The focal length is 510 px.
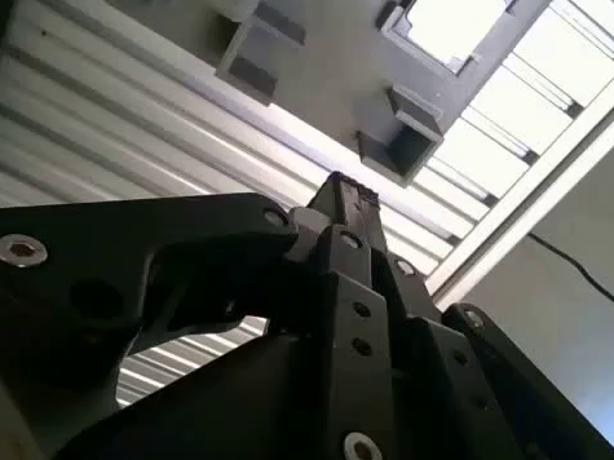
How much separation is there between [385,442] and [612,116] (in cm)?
33.3

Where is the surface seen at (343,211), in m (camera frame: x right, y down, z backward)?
(0.010, -0.005, -0.136)

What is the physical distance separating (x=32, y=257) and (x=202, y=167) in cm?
27.9

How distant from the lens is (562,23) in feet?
0.96

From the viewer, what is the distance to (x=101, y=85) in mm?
318

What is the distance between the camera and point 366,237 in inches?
5.09

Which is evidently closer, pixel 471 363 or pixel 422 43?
pixel 471 363

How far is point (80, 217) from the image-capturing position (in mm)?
85

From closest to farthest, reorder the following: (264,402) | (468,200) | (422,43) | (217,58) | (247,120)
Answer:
(264,402), (422,43), (217,58), (247,120), (468,200)

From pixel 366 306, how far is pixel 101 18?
0.28 meters

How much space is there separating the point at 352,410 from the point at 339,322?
1.8cm

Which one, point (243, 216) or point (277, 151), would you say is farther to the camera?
point (277, 151)

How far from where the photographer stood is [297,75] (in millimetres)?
306

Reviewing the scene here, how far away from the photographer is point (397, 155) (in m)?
0.32

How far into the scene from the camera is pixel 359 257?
0.11 meters

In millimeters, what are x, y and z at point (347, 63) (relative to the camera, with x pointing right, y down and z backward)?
(24, -99, -301)

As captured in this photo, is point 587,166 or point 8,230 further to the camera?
point 587,166

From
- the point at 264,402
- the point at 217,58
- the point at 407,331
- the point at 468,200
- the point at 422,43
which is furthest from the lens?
the point at 468,200

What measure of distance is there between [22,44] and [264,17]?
0.501 ft

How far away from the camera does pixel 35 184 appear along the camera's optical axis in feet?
1.17

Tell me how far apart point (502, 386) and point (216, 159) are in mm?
273

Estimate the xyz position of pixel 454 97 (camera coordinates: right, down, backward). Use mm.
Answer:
(91, -82, -310)

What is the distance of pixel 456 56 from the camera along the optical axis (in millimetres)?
283
